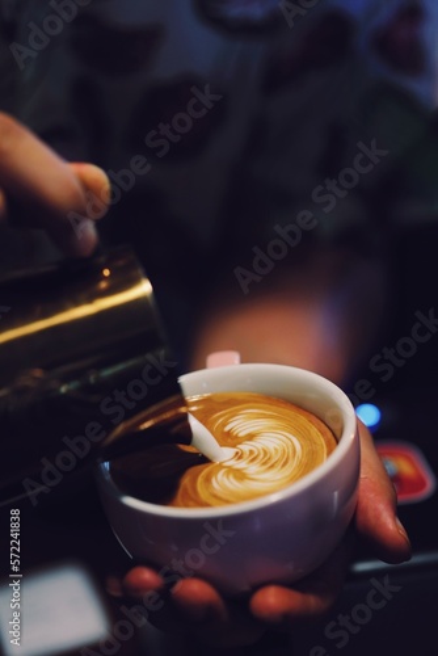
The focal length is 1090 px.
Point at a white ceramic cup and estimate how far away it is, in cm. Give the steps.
Pixel: (260, 521)
Opposite edges: (158, 568), (354, 419)
Size in pixels = sqrt((354 - 158)**2 + (568 - 419)**2) = 246 px
Physical size ~ 9.3 cm
Depth = focal length * physical size / size in pixels = 1090 * 9.3 / 246 = 41.2 cm
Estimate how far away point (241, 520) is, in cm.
39.5
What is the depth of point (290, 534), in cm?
40.2
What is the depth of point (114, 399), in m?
0.40
